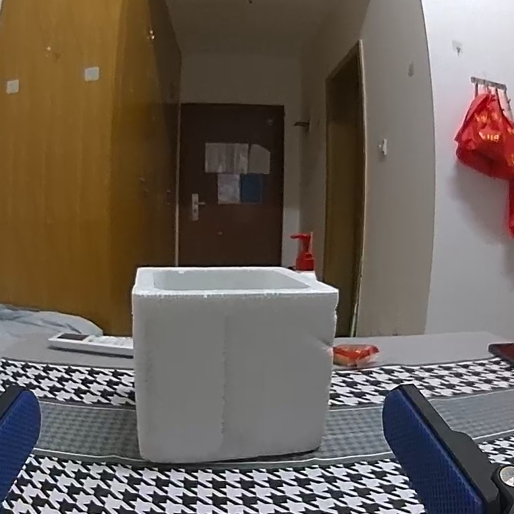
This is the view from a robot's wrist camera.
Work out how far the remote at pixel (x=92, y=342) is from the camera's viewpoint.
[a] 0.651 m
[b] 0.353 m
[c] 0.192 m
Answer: a
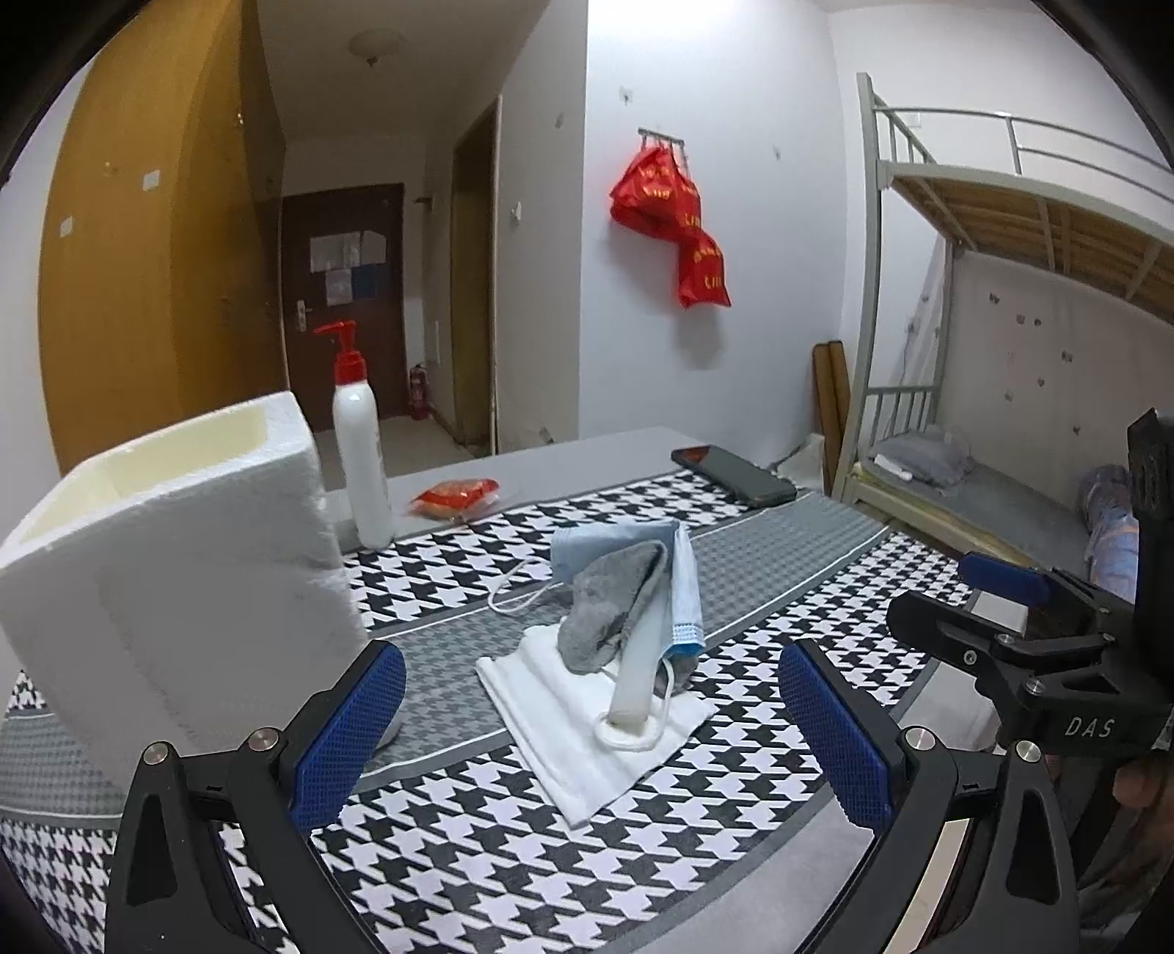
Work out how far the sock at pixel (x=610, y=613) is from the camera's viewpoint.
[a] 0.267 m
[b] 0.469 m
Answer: a
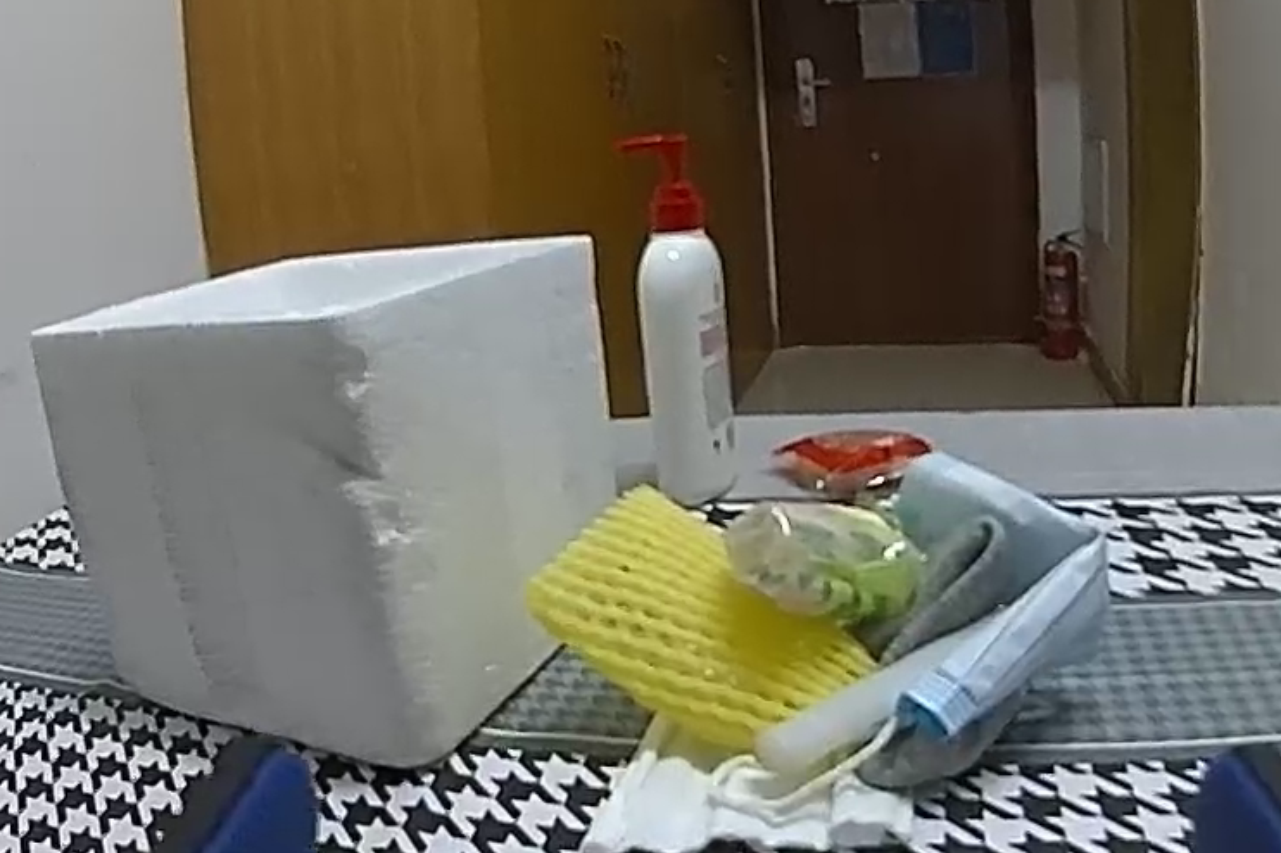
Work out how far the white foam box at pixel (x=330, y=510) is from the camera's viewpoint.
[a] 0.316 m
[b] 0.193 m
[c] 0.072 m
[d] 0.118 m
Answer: a
